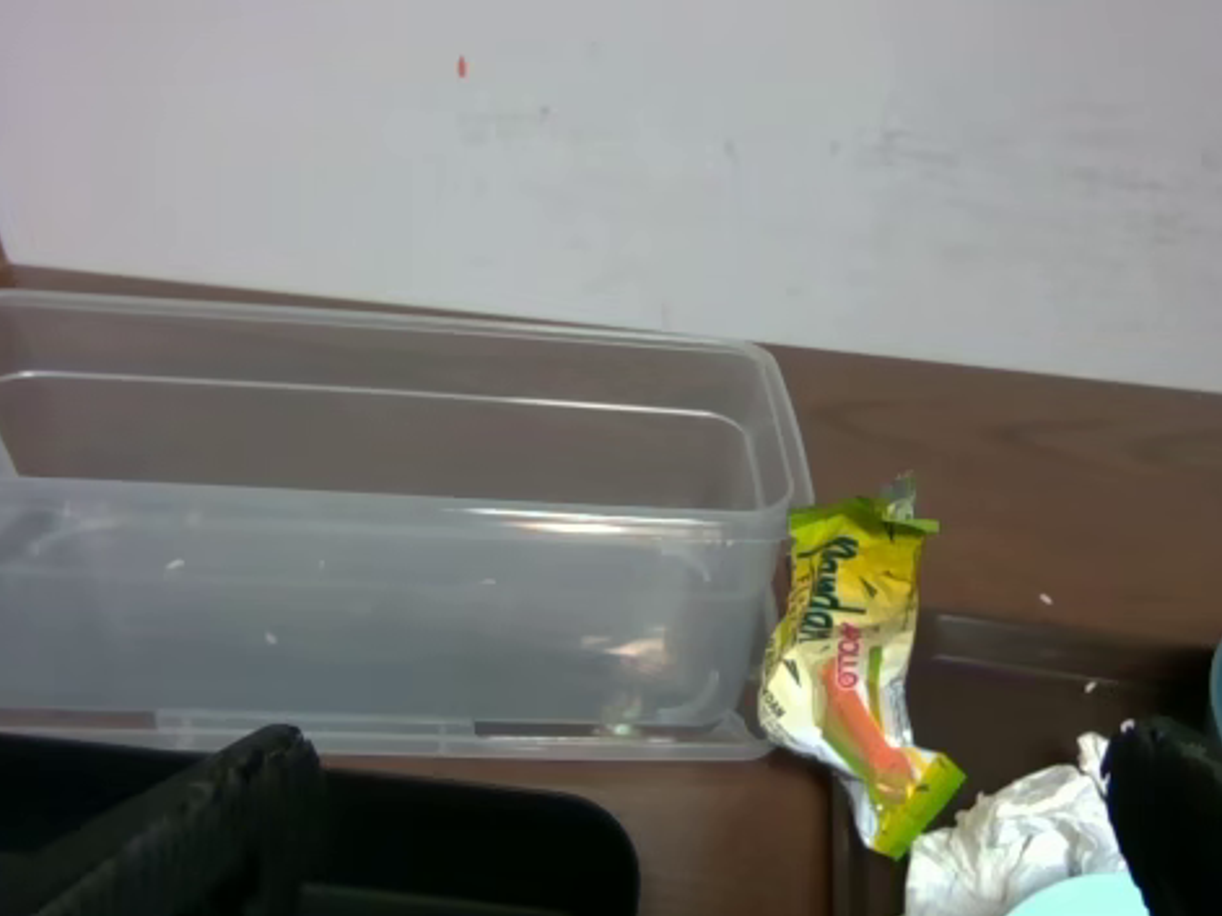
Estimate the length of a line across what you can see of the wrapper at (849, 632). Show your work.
True size: about 10.7 cm
Endpoints: (836, 504), (872, 849)
Size in pixels = sqrt((872 - 836)^2 + (849 - 504)^2) = 347 px
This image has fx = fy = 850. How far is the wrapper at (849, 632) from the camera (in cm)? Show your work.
Distance from the camera = focal length * true size / size in pixels = 850 * 10.7 / 347 = 26.2 cm
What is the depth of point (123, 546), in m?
0.25
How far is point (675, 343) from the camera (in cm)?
35.2
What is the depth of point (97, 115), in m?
0.57
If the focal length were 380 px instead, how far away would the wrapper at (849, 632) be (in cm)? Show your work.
Distance from the camera = focal length * true size / size in pixels = 380 * 10.7 / 347 = 11.7 cm
